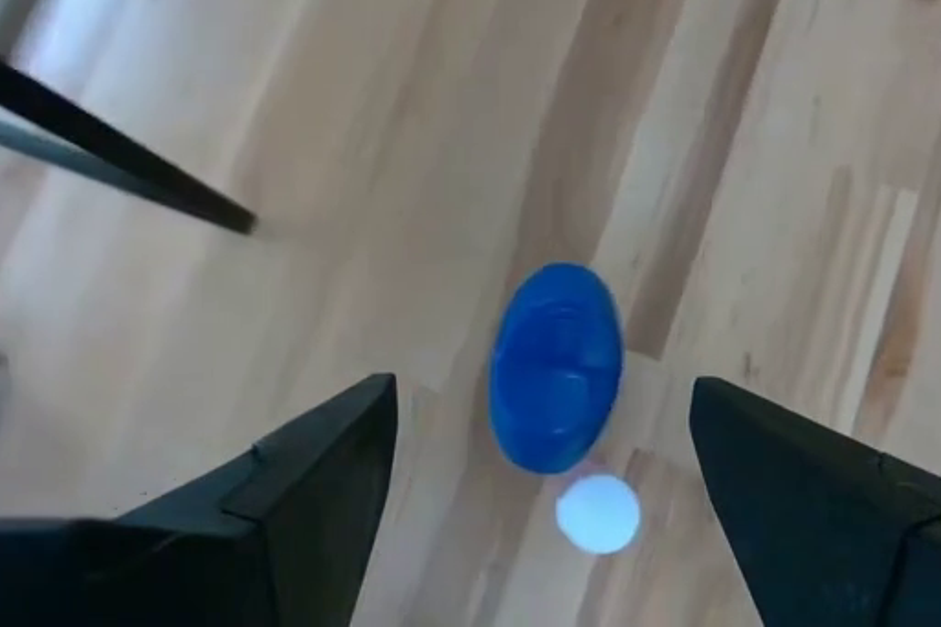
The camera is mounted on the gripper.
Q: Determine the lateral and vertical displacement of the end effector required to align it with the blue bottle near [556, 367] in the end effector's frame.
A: 0.6 cm to the right, 2.6 cm down
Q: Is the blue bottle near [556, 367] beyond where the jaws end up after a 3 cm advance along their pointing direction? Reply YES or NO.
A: YES
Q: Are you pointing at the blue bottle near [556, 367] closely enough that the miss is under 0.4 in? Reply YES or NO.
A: NO
